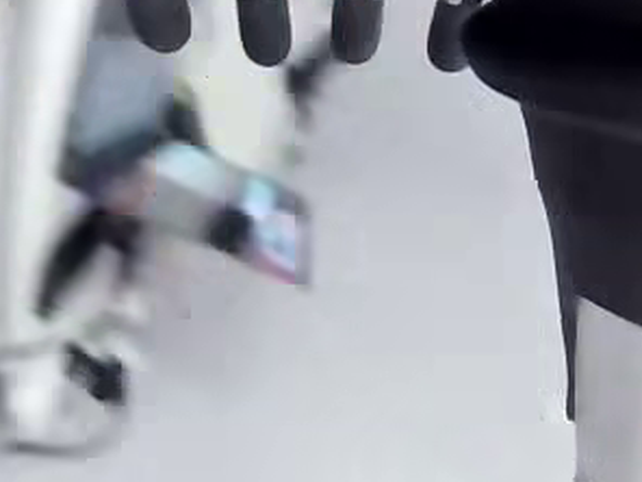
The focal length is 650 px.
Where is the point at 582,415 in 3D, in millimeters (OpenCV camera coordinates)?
(53, 35, 138)

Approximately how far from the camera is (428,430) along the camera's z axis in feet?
2.839

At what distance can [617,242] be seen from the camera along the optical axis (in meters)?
0.100

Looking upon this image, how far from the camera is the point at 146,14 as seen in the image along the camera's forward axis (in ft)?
0.601

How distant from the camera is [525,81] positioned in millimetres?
75

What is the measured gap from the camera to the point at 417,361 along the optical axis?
942mm

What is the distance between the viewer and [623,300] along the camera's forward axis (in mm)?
108

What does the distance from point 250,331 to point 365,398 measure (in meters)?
0.175

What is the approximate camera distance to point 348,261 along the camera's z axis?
104.2 centimetres

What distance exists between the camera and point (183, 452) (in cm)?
76.1

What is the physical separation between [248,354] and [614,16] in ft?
2.754

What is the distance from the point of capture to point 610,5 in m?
0.064

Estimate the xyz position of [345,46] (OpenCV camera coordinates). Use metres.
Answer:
(0.009, -0.070, 0.237)

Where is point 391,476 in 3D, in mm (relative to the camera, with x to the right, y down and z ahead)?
(84, 277, 808)
